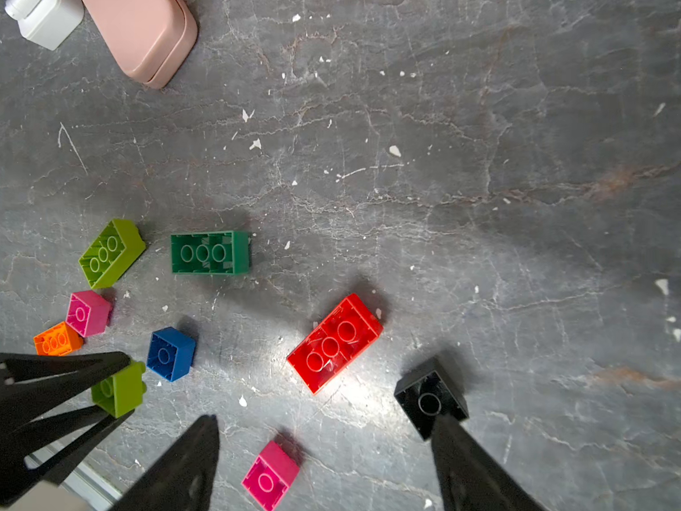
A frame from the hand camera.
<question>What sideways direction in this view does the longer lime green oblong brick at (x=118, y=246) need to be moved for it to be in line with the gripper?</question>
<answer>right</answer>
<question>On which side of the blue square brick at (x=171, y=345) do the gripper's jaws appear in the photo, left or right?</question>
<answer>right</answer>
